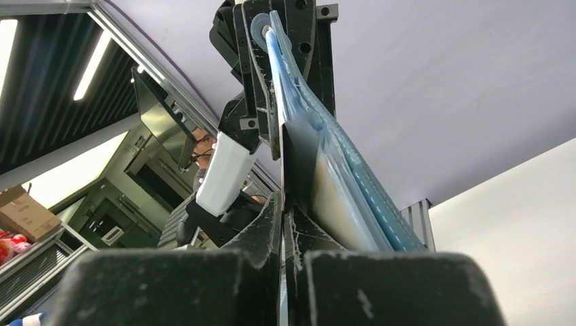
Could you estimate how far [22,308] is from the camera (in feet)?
8.94

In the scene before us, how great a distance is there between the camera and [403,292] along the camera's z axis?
31mm

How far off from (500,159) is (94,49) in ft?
11.06

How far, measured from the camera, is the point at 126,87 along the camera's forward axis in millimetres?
3874

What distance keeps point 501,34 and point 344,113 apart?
31.8 centimetres

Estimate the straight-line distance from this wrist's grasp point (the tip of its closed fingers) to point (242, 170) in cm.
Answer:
27.7

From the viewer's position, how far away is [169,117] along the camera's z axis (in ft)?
2.09

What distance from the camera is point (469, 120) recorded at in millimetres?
602

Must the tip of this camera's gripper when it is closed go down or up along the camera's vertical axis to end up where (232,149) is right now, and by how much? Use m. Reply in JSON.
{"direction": "up", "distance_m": 0.036}

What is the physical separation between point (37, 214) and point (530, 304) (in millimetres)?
3941

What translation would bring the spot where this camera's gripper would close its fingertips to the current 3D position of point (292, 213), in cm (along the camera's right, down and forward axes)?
(0.4, 0.2, -3.9)

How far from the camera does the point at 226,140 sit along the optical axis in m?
0.38

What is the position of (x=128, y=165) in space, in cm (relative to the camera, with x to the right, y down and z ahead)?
(-251.1, 2.1, 465.1)

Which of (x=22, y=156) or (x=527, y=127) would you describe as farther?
(x=22, y=156)

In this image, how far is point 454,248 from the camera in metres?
0.54

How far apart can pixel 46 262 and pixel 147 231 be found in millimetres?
1604

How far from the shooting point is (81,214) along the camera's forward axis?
14.051 ft

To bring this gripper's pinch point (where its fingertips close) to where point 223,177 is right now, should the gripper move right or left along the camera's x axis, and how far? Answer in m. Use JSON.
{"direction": "left", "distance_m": 0.092}

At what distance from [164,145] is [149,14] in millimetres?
344

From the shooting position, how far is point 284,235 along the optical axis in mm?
92

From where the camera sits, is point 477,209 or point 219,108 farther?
point 219,108

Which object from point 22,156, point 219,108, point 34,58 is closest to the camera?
point 219,108

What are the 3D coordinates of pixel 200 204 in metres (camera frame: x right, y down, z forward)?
(-0.143, 0.067, 0.485)

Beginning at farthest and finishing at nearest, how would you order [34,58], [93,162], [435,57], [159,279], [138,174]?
1. [138,174]
2. [93,162]
3. [34,58]
4. [435,57]
5. [159,279]

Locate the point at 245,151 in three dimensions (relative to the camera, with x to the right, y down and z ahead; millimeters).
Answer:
(-53, -17, 381)

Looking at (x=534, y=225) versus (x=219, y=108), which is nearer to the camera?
(x=534, y=225)

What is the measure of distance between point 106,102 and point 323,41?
430.5 centimetres
